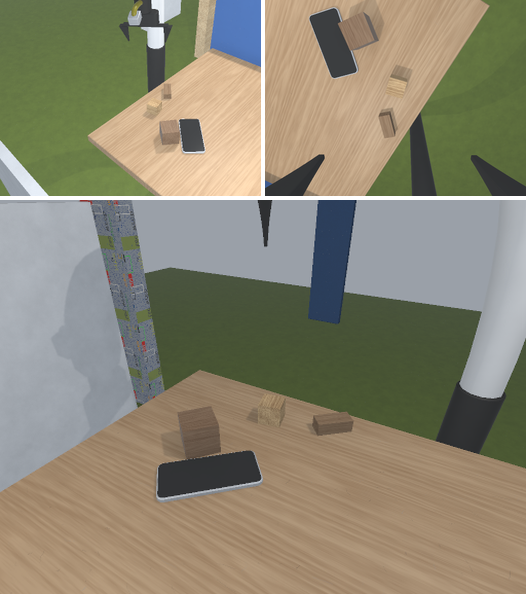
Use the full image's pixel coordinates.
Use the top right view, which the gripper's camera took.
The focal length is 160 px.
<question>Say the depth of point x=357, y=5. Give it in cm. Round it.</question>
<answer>I'd estimate 36 centimetres.</answer>
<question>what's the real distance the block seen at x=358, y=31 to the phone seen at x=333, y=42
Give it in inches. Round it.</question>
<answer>Approximately 4 inches.</answer>
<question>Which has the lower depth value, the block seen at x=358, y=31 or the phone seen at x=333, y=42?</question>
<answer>The block is nearer the lens.</answer>
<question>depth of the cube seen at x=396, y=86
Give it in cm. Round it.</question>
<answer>It's 37 centimetres away.</answer>
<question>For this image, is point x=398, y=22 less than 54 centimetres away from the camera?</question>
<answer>Yes</answer>
